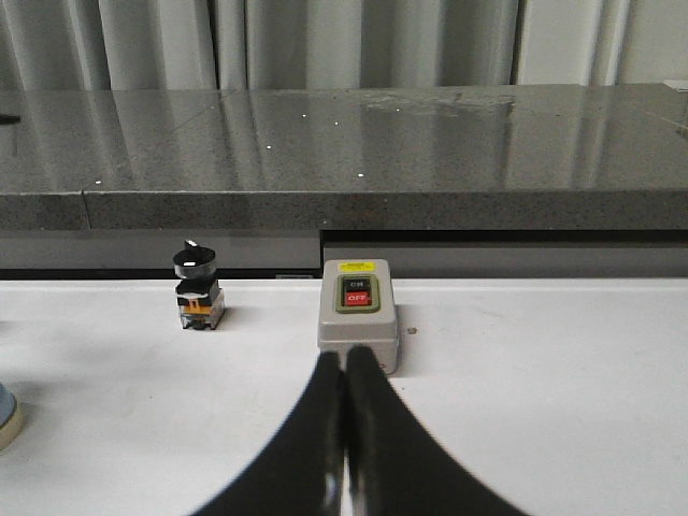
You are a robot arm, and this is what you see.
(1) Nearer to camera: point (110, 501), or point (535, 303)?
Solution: Point (110, 501).
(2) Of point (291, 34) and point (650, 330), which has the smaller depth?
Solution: Point (650, 330).
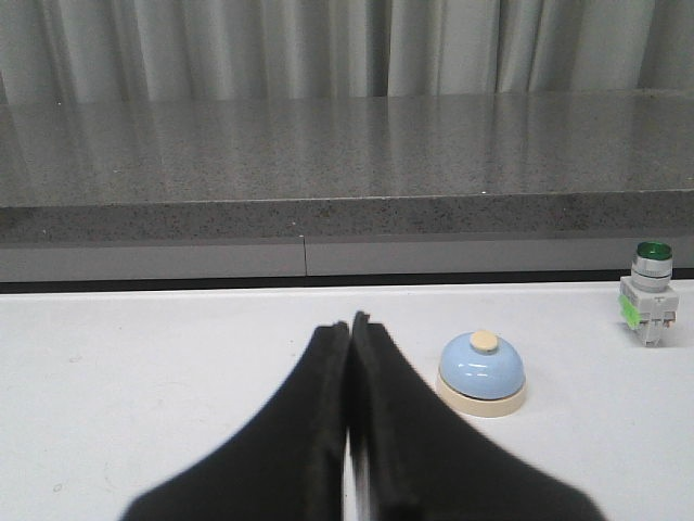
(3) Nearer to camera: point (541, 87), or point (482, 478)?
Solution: Point (482, 478).
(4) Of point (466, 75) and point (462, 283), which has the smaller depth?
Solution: Point (462, 283).
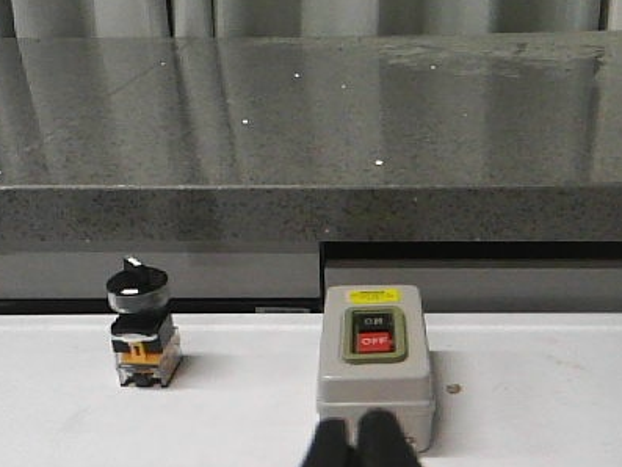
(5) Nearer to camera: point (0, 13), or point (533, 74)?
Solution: Point (533, 74).
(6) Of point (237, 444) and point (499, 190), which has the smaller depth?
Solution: Point (237, 444).
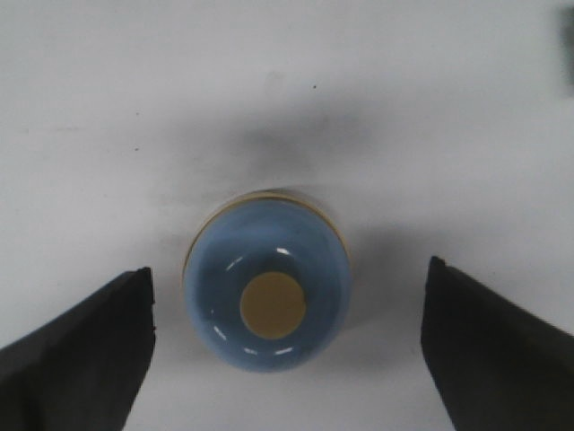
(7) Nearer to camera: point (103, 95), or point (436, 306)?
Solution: Point (436, 306).
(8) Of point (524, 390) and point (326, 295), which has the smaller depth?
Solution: Point (524, 390).
